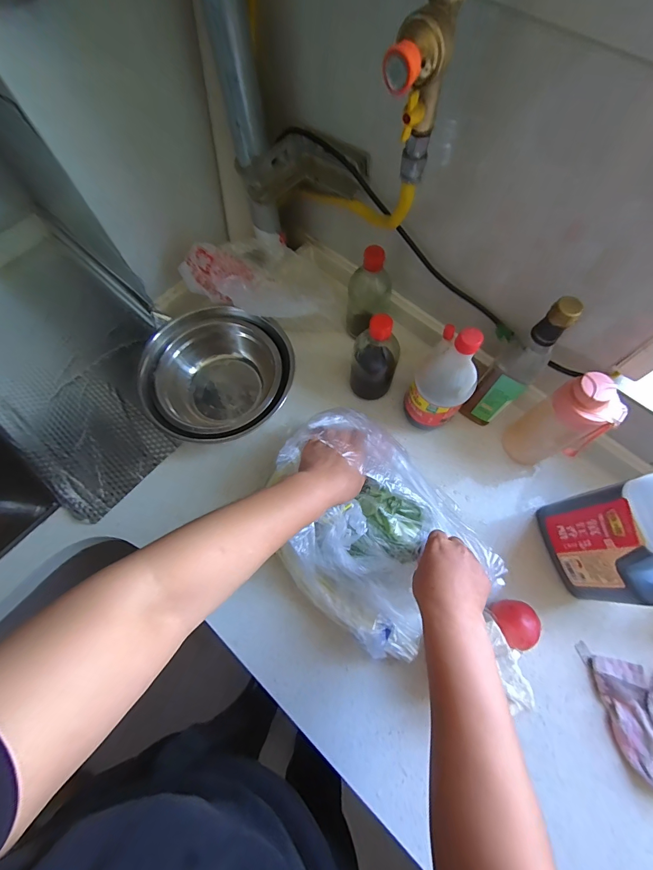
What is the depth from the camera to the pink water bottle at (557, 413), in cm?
51.7
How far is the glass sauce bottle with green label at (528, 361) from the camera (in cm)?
51.4
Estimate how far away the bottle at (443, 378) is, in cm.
51.2
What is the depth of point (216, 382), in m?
0.57
